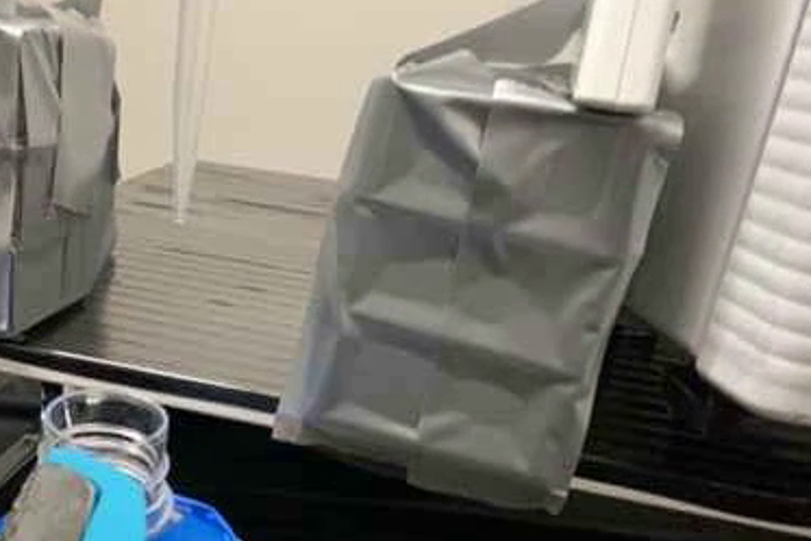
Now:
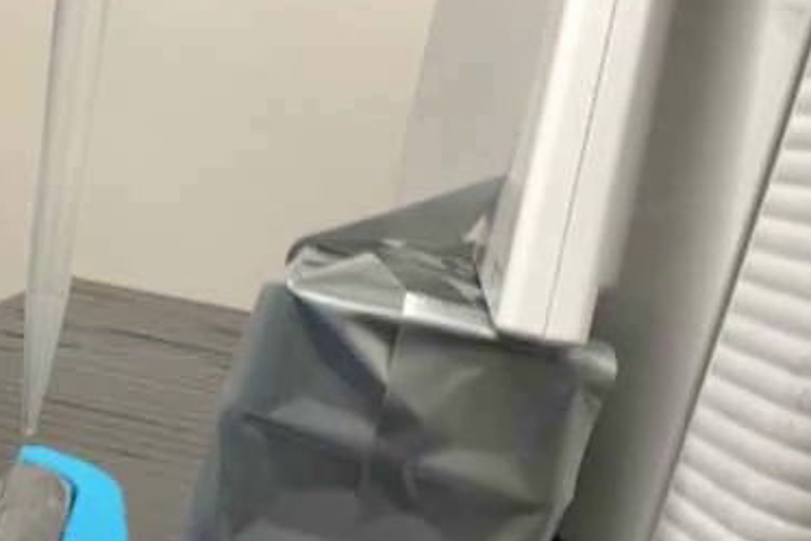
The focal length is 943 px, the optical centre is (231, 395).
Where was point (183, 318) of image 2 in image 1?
[295, 190]
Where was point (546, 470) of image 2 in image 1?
[620, 227]
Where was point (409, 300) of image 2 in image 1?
[499, 86]
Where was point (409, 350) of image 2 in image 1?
[499, 129]
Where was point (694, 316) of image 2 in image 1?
[759, 92]
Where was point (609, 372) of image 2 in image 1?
[676, 135]
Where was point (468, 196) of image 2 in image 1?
[559, 5]
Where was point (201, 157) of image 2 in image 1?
[309, 31]
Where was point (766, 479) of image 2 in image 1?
[809, 214]
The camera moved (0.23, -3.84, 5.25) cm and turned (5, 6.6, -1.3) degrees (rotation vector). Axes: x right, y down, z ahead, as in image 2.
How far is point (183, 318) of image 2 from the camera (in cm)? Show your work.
Match in image 1: (295, 190)
Lens distortion: small
Without the rotation = (295, 190) rotated by (-5, -6.6, 1.3) degrees = (190, 275)
Shift in y = 275 - 318 = -43 px
Pixels from centre = 275 - 395 = -120 px
Depth = (focal length · move down - pixels from centre · move ahead) / shift = (943 · (-3.84) - (-120) · 5.25) / (-43) = (-3621.12 - (-630)) / (-43) = -2991.12 / (-43) = 69.6 cm
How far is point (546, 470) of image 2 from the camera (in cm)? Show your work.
Match in image 1: (620, 227)
Lens distortion: small
Without the rotation = (620, 227) rotated by (-5, -6.6, 1.3) degrees = (497, 323)
Shift in y = 323 - 470 = -147 px
Pixels from centre = 323 - 395 = -72 px
Depth = (focal length · move down - pixels from centre · move ahead) / shift = (943 · (-3.84) - (-72) · 5.25) / (-147) = (-3621.12 - (-378)) / (-147) = -3243.12 / (-147) = 22.1 cm
